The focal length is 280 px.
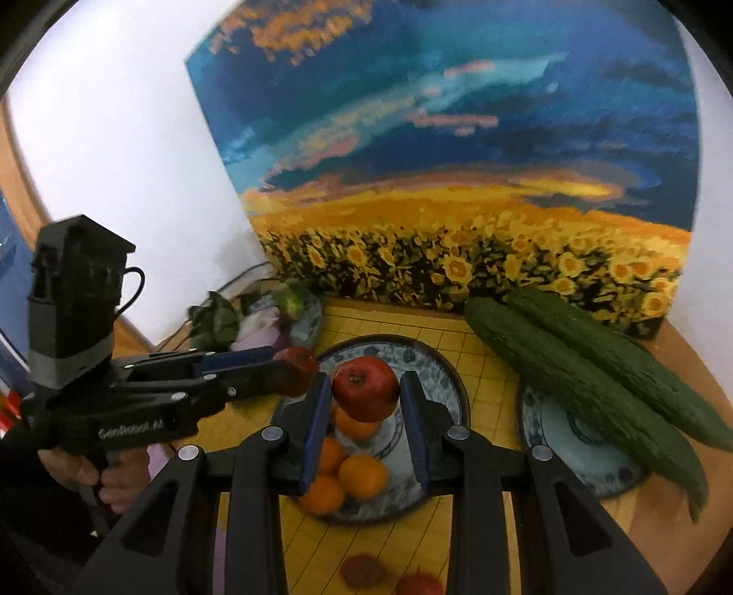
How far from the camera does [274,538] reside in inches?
1.72

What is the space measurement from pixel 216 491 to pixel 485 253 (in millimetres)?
240

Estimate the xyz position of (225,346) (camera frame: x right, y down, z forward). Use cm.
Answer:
(-15.9, 4.4, 28.7)

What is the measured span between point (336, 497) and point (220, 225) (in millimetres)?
422

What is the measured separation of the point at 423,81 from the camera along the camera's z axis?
149mm

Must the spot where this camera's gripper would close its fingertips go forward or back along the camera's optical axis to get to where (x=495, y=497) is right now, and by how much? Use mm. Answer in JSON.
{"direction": "back", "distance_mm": 78}

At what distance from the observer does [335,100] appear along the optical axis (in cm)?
18.8

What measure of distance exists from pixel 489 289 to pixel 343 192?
6.47 inches

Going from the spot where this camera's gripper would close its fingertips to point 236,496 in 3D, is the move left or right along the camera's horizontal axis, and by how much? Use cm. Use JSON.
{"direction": "left", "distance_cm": 3.3}

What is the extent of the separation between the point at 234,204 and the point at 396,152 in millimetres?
305

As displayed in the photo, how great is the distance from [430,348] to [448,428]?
6.40 inches

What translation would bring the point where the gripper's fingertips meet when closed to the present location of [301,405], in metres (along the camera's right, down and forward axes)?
(-0.024, -0.001, -0.035)

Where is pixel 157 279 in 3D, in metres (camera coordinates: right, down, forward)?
(-0.389, -0.051, 0.415)

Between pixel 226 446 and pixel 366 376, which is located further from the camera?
pixel 226 446

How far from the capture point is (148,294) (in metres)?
0.422

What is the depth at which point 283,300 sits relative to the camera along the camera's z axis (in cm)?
33.8

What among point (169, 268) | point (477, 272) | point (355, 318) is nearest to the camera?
point (477, 272)

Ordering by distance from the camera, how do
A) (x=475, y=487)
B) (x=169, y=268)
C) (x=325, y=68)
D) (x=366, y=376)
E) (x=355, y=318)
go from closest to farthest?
(x=475, y=487) → (x=366, y=376) → (x=325, y=68) → (x=355, y=318) → (x=169, y=268)

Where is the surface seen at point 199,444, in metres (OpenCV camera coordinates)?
(-0.202, 0.166, 0.267)

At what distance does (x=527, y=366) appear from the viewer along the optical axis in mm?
169

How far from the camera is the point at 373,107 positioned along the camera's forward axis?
0.180m

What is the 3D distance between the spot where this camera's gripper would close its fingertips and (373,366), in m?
0.014

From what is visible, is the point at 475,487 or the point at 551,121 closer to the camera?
the point at 475,487

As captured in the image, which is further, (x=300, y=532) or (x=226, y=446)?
(x=226, y=446)

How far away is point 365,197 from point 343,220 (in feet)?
0.137

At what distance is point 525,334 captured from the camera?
0.581 feet

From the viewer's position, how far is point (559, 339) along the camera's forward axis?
0.167m
